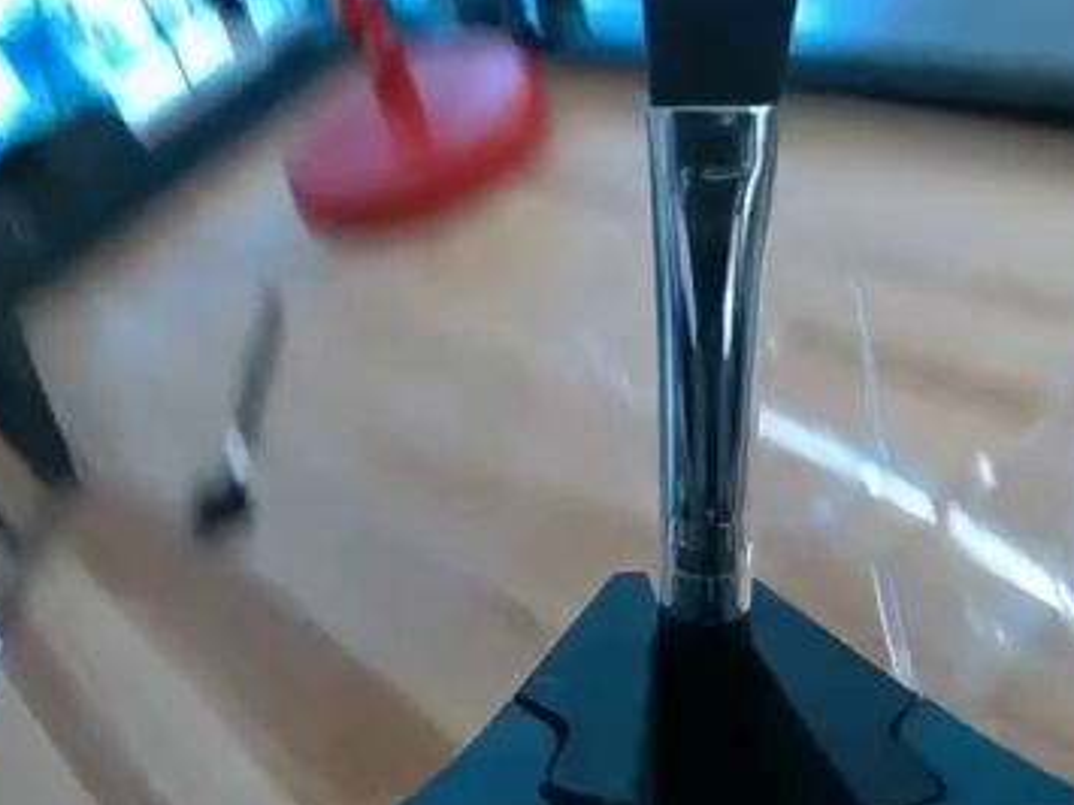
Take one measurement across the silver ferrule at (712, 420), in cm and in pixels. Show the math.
Physical span: about 4.2 cm
Edges: (712, 107), (712, 621)
Apparent span = 621 - 107 = 514 px
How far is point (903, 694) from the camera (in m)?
0.076
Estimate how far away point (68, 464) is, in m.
0.298
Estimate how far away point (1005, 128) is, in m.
0.402
